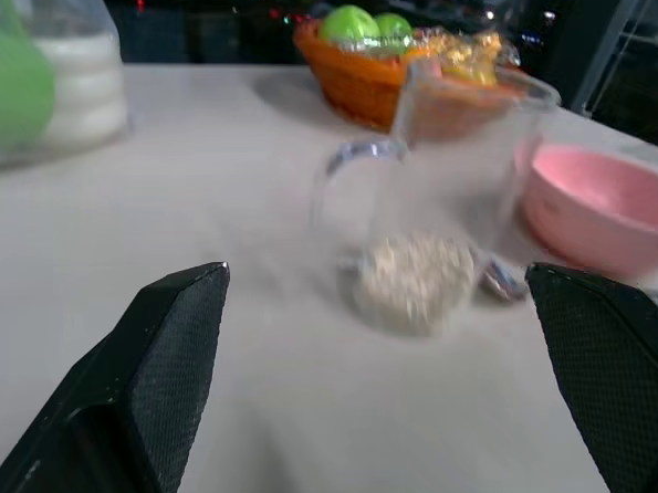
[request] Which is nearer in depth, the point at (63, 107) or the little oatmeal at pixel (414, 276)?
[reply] The little oatmeal at pixel (414, 276)
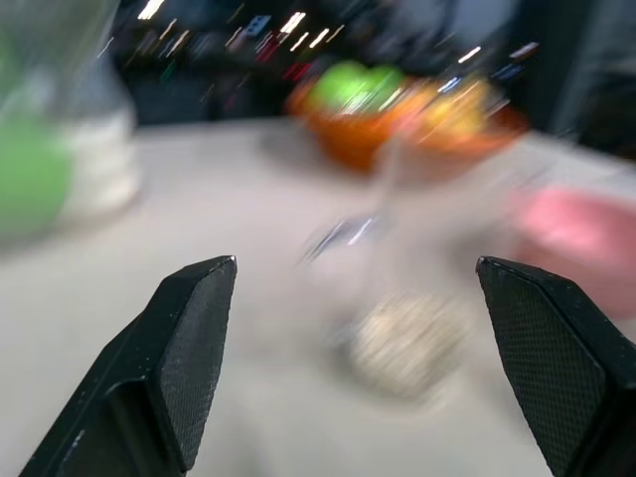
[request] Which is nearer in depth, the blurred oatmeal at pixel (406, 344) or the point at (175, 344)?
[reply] The point at (175, 344)
